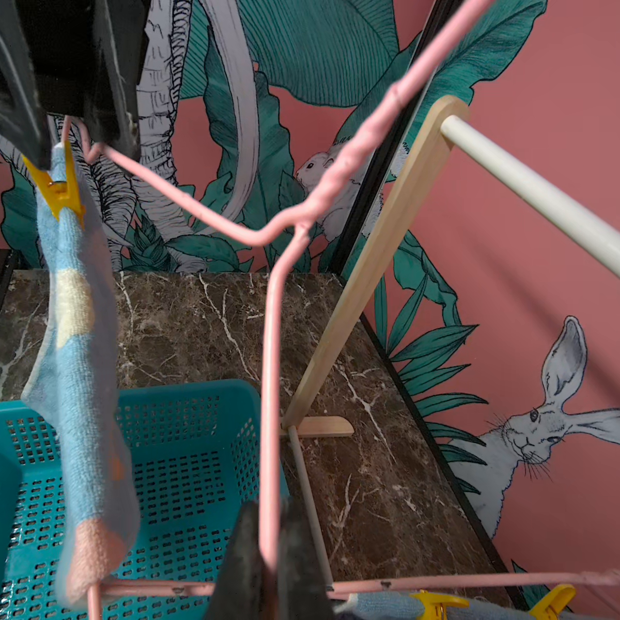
1. Find the offset of the yellow clothespin located at (435, 601) from the fingertip point, expressed in the gripper frame.
Right 114 mm; down 173 mm; forward 67 mm.
